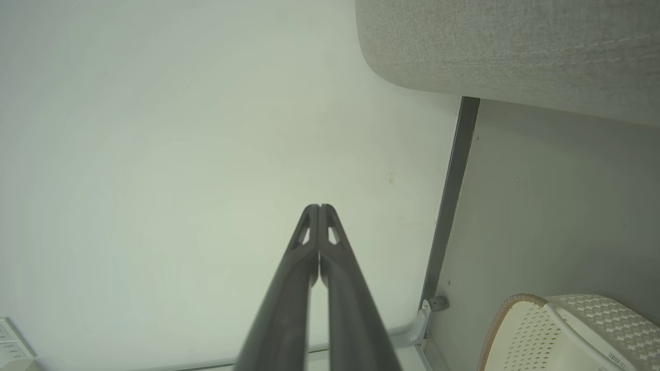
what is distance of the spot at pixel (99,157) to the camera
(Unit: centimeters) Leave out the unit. 49.2
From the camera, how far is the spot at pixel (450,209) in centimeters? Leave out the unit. 72.3
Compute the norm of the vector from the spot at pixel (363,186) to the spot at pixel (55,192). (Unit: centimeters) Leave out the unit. 68.0
